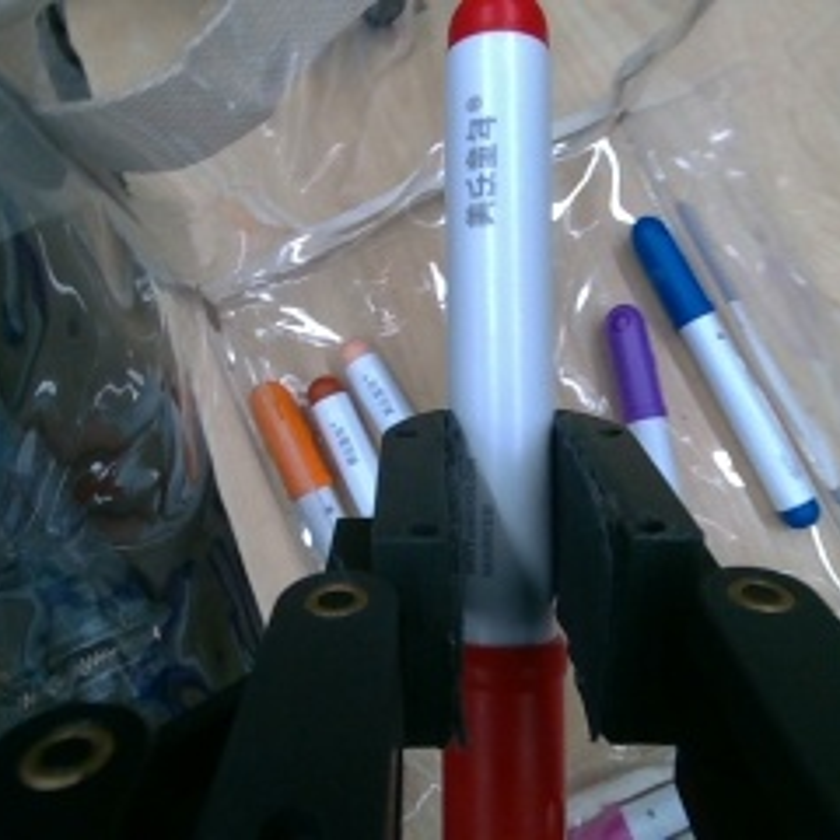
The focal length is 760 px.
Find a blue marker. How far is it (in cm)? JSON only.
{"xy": [687, 306], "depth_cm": 29.5}
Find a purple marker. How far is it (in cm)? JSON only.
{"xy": [642, 411], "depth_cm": 28.9}
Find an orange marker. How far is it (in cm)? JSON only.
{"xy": [285, 432], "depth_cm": 28.8}
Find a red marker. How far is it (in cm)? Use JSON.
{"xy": [502, 768], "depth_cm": 10.4}
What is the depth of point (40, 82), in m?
0.132
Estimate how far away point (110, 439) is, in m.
0.316
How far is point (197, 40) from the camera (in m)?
0.145
